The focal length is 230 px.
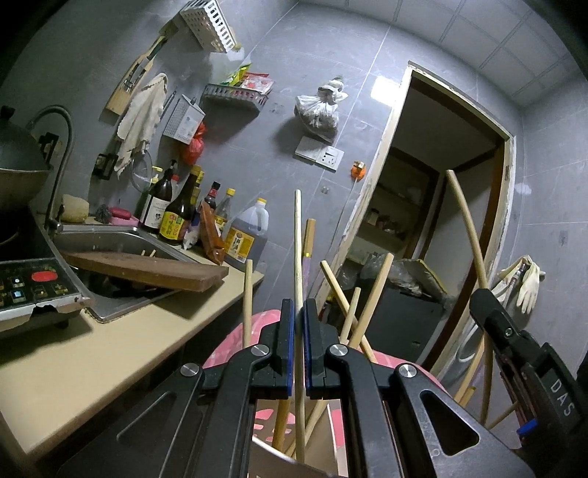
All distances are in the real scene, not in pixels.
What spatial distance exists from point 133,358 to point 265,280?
653 millimetres

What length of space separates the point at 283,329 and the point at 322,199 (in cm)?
75.3

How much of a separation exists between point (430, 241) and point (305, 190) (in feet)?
5.033

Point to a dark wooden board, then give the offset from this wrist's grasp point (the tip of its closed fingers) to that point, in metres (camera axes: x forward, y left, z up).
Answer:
[147,270], offset (0.176, 0.237, -0.002)

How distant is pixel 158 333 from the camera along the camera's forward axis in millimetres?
255

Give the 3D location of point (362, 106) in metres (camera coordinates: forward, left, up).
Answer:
(0.774, -0.278, 0.587)

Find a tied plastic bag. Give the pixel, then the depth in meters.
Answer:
(320, 110), 0.702 meters

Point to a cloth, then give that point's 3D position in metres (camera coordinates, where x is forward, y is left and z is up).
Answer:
(140, 118), at (0.469, 0.460, 0.386)

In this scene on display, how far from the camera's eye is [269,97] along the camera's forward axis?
2.619 feet

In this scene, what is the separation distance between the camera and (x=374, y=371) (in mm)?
70

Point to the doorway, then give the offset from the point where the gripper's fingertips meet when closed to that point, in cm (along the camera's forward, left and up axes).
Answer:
(441, 221), offset (154.5, -128.5, 27.2)

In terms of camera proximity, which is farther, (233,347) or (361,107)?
(361,107)

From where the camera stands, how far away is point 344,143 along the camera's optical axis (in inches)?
31.07

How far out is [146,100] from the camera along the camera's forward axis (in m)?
0.453

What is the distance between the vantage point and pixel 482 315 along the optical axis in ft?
0.311

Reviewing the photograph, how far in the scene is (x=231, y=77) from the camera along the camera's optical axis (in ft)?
2.321

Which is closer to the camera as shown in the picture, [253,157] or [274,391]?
[274,391]

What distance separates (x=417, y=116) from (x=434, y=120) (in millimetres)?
146

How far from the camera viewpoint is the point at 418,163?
193.6 cm

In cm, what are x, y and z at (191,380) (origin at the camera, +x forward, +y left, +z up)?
(6.0, 3.5, -4.4)

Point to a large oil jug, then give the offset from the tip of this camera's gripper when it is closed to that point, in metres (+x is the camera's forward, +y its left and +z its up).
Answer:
[250, 232], offset (0.608, 0.148, 0.088)

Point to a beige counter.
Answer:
(110,353)

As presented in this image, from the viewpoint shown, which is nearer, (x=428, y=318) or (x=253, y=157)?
(x=253, y=157)
